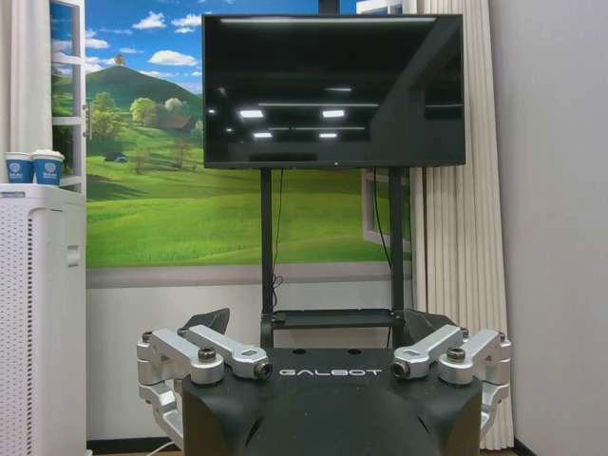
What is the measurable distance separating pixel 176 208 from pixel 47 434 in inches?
34.42

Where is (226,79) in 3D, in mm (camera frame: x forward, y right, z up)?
(1346, -263, 553)

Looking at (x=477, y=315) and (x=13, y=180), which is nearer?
(x=13, y=180)

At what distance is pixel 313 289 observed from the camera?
160.2 centimetres

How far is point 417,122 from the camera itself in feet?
4.505

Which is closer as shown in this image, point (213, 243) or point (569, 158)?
point (569, 158)

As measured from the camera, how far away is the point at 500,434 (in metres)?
1.473

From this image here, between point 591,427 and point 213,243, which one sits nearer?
point 591,427

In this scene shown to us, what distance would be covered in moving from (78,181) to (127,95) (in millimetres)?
419

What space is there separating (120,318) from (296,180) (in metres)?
0.944

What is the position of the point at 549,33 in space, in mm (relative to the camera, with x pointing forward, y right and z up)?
(1276, 869, 687)

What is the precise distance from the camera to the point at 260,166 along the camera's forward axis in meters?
1.344

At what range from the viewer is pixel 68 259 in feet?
4.027

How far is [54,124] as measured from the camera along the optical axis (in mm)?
1538

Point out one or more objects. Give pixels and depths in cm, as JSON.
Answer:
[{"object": "television stand", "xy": [332, 314], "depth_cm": 145.0}]

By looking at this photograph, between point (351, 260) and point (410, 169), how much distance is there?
45.7 centimetres

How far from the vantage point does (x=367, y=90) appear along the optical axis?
1367 millimetres

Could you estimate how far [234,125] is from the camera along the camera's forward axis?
1346 mm
